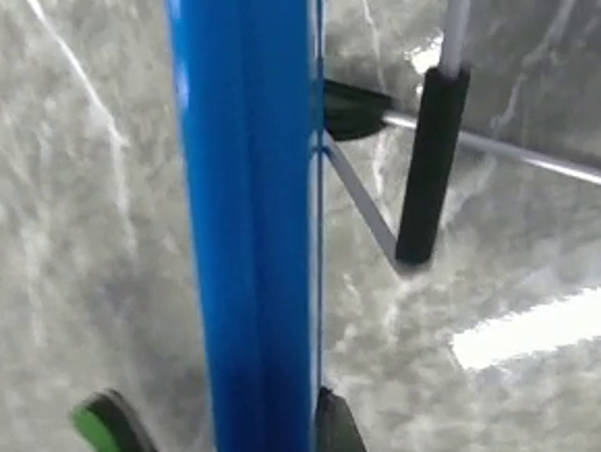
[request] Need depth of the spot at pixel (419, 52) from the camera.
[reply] 296 mm
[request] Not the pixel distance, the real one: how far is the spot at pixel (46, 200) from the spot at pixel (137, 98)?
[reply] 102 mm
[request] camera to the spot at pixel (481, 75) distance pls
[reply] 285 mm
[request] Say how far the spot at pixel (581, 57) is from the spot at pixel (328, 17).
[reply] 96 mm
